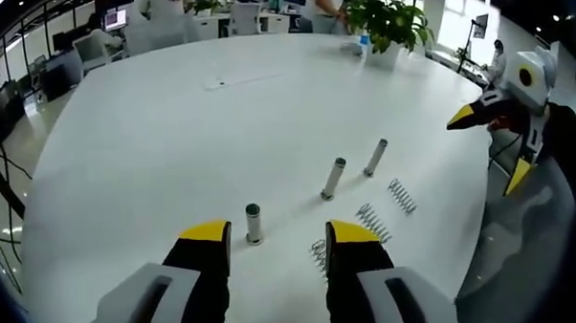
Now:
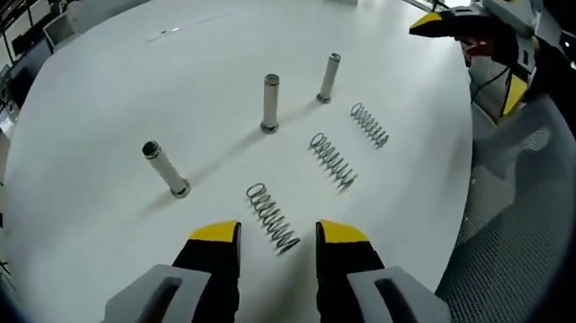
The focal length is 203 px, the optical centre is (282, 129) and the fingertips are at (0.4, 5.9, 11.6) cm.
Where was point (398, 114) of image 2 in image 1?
[426, 187]
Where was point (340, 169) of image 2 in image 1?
[379, 231]
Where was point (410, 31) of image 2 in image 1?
[448, 127]
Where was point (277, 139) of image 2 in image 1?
[333, 206]
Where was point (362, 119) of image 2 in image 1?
[397, 192]
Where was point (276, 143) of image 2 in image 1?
[332, 209]
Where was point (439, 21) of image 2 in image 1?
[471, 115]
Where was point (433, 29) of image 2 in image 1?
[466, 121]
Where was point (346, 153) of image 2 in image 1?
[385, 219]
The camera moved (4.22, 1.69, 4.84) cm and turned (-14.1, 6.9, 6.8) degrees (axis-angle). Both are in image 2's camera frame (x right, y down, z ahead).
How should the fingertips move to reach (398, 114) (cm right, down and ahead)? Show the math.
Match in image 1: (426, 187)
Lens distortion: too large to triangulate
Depth: about 22.6 cm
Right of the camera: about 14.7 cm
Down from the camera: about -2.0 cm
From the fingertips = (right, down, depth) - fingertips = (14.7, -2.0, 22.6) - (0.4, 5.9, 11.6) = (14.3, -7.9, 11.0) cm
Would the fingertips close on that exact spot? no
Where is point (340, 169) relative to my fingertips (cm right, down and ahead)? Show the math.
Match in image 1: (379, 231)
Lens distortion: too large to triangulate
Depth: about 16.7 cm
Right of the camera: about 4.9 cm
Down from the camera: about 3.4 cm
From the fingertips = (right, down, depth) - fingertips = (4.9, 3.4, 16.7) - (0.4, 5.9, 11.6) = (4.5, -2.5, 5.1) cm
Would the fingertips close on that exact spot? no
